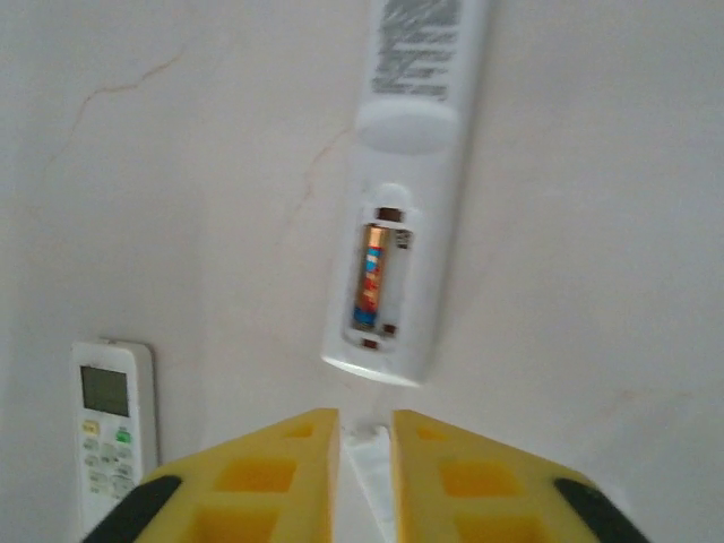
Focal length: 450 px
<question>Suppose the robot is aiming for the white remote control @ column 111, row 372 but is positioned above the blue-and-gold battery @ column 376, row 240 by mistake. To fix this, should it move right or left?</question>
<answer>left</answer>
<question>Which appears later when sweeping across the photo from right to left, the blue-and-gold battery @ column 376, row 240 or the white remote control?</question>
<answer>the white remote control</answer>
